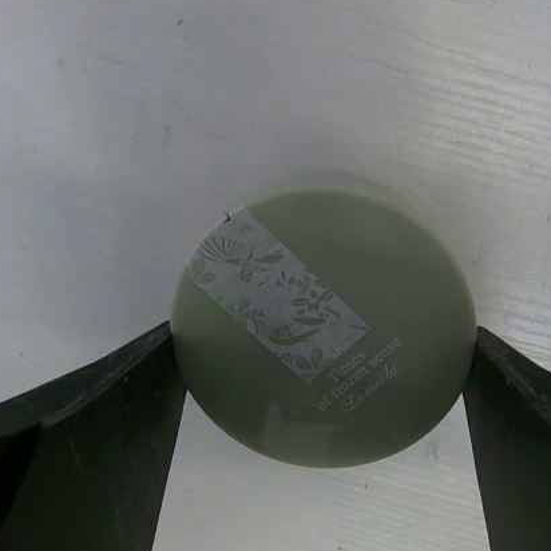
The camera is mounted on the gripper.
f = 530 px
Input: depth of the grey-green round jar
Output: 12.7 cm
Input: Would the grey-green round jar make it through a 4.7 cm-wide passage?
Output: no
